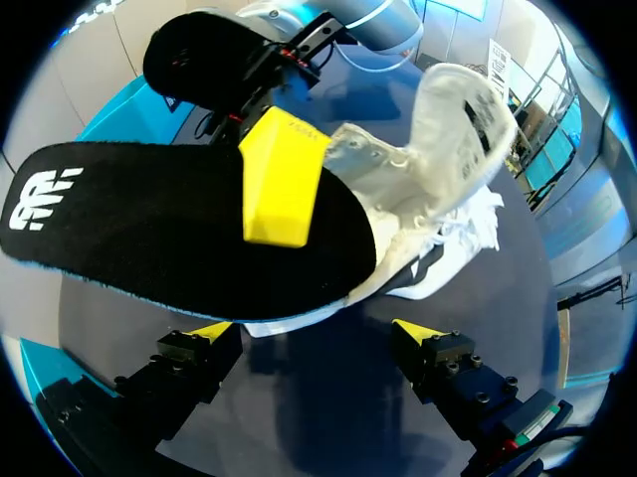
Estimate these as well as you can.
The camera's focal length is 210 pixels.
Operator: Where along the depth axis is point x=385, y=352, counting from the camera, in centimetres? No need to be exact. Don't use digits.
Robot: Sixteen centimetres.
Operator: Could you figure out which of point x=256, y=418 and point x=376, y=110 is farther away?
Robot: Point x=376, y=110.
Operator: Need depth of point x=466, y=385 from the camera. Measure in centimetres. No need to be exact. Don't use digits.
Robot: Four centimetres.
